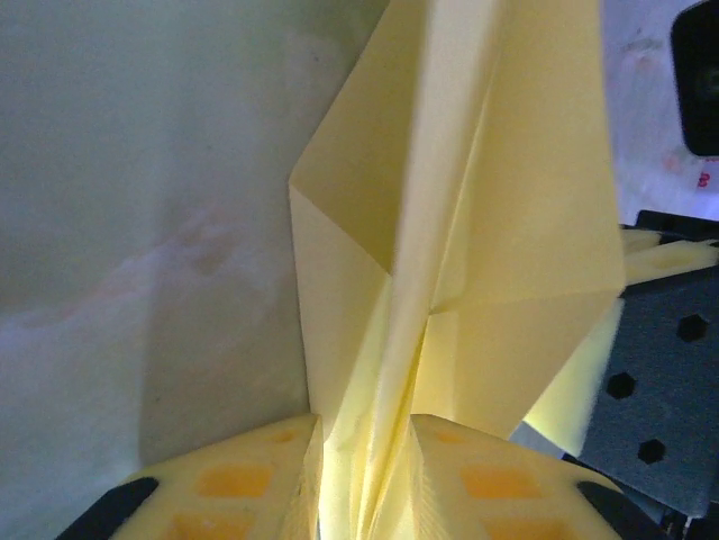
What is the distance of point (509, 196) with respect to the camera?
0.088 meters

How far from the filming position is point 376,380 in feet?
0.293

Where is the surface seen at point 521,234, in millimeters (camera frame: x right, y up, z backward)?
(33, 7, -89)

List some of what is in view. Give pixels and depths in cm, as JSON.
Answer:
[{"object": "paper", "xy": [472, 203], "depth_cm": 9.1}]

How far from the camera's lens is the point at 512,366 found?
94mm

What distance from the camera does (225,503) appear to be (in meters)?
0.059

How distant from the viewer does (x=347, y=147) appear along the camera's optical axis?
0.249 feet

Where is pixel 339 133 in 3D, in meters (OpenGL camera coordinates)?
(-0.003, 0.023, -0.075)

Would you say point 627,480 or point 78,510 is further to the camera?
point 627,480

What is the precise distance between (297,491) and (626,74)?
0.687 ft

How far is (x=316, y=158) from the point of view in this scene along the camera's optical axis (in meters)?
0.074

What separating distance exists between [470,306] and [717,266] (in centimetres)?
5.1

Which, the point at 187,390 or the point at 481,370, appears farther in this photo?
the point at 481,370

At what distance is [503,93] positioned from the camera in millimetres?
85

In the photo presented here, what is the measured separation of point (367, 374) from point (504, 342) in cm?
3.1

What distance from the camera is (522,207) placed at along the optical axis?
88 millimetres

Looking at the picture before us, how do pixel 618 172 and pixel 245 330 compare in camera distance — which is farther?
pixel 618 172

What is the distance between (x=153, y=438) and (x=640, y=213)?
0.167 meters
